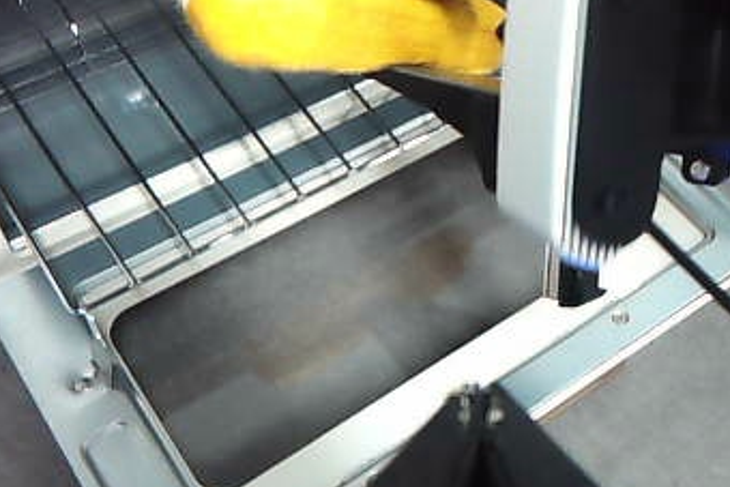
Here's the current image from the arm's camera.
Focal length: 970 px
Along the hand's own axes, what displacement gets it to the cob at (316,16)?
Left: 0.038 metres, up: 0.037 metres and forward: 0.118 metres.
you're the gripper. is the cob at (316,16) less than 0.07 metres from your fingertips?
No.
